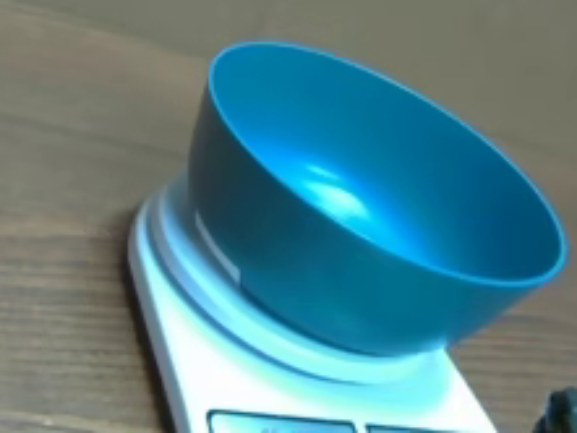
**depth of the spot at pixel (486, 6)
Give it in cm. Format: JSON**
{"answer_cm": 72.9}

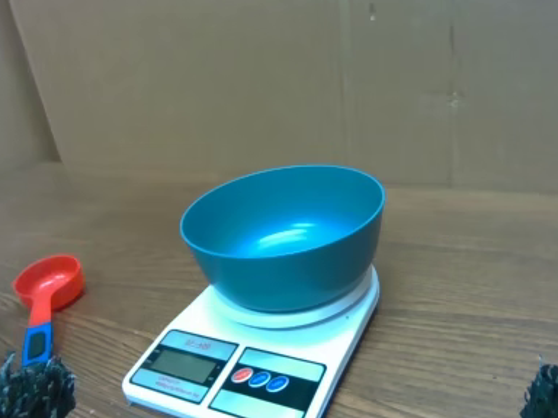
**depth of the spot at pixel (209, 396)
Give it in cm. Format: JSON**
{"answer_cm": 32.7}

